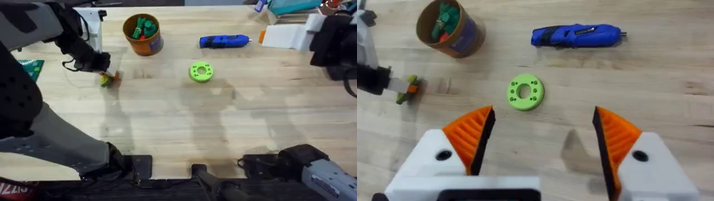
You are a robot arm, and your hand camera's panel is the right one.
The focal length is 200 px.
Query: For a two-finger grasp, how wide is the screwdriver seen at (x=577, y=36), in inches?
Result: roughly 2.1 in
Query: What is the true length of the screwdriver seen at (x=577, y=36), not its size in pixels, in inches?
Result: roughly 8.1 in
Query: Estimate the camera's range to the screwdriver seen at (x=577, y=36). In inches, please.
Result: roughly 18.0 in
